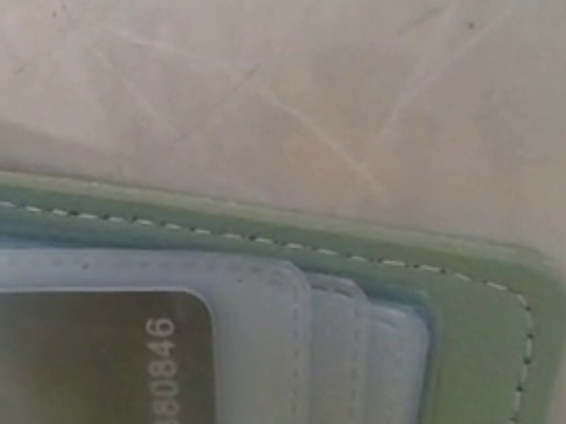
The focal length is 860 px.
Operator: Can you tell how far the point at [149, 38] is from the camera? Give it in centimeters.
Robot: ~8.0 cm
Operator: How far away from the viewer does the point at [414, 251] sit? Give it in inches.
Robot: ~3.2 in
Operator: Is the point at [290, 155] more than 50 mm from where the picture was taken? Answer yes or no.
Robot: Yes
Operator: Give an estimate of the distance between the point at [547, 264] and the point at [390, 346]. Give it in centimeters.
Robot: ~1.6 cm
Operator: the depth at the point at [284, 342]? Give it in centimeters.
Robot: ~8.5 cm
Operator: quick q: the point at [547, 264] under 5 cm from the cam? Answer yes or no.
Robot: No
